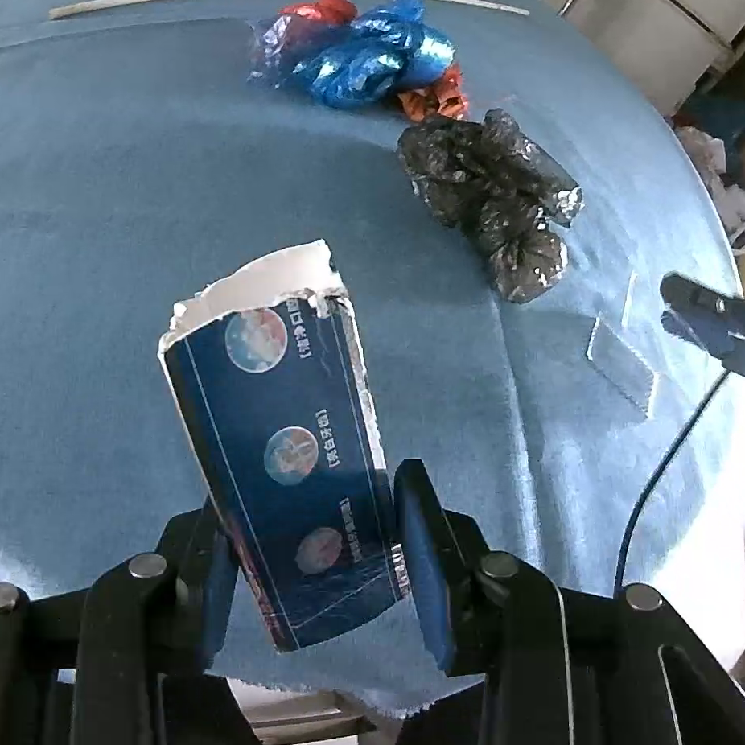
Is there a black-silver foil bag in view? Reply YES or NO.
YES
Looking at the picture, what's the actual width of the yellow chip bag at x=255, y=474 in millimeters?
I don't see the yellow chip bag anywhere in the frame.
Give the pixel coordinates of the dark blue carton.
x=286, y=438
